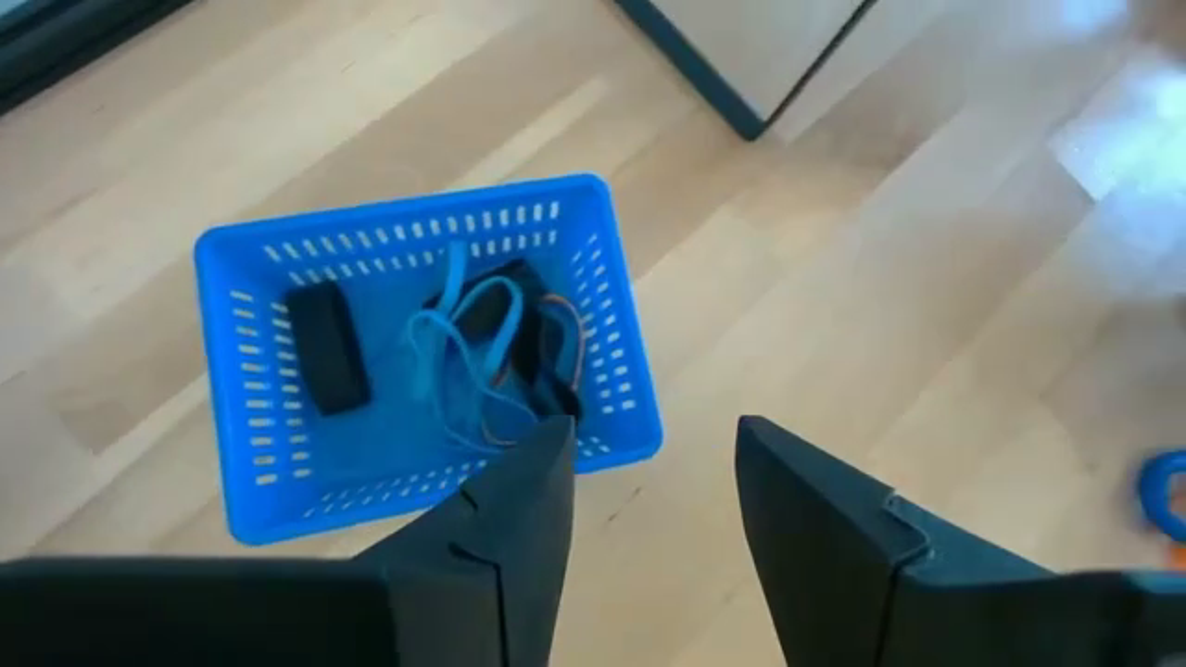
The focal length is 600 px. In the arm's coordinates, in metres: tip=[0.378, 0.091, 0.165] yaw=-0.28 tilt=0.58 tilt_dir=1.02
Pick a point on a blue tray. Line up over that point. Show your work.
Blue tray: pixel (427, 352)
Spot straight below the gripper: (559, 456)
Error right in the picture: about -0.059 m
Error up in the picture: about 0.042 m
Picture right, in the arm's axes = (cos(yaw), sin(yaw)) = (cos(-0.28), sin(-0.28)) = (0.961, -0.276)
Picture up, in the arm's axes = (-sin(yaw), cos(yaw)) = (0.276, 0.961)
Move = error right * picture right + error up * picture up = -0.059 * (0.961, -0.276) + 0.042 * (0.276, 0.961) = (-0.045, 0.057) m
New position = tip + move = (0.378, 0.091) + (-0.045, 0.057) = (0.333, 0.148) m
Length of the move = sqrt((-0.045)^2 + 0.057^2) = 0.073 m
Lined up already (within 0.02 m)? 0.073 >= 0.02, so no
